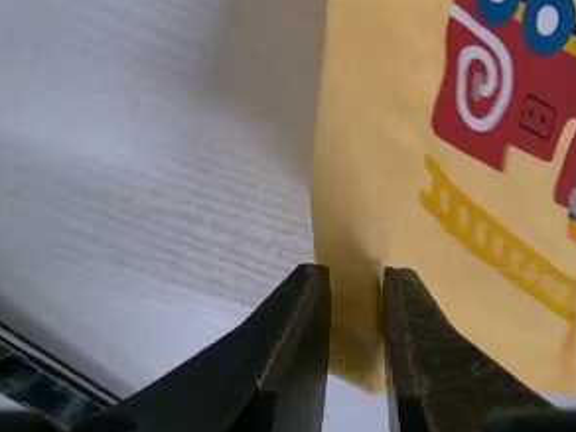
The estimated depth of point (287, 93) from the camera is 7.3 in.
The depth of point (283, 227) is 8.0 in.
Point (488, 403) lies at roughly 3.1 in from the camera.
